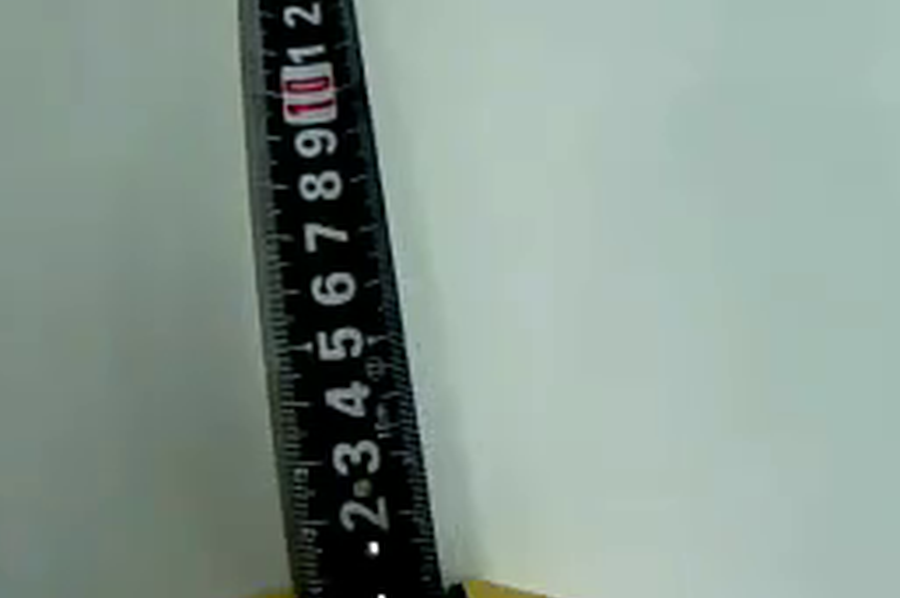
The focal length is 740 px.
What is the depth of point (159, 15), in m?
0.160
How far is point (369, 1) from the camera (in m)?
0.159
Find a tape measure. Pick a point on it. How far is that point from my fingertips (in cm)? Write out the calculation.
Where the fingertips would meet: pixel (411, 578), depth ≈ 12.5 cm
Tape measure: pixel (344, 407), depth ≈ 11.8 cm
Forward = object depth − fingertip depth = 11.8 − 12.5 = -0.7 cm
Right of the fingertips ≈ -1.1 cm
Down from the fingertips ≈ -3.5 cm
Total distance = √(forward² + right² + down²) = √((-0.7)² + (-1.1)² + (-3.5)²) = 3.7 cm
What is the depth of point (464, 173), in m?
0.146
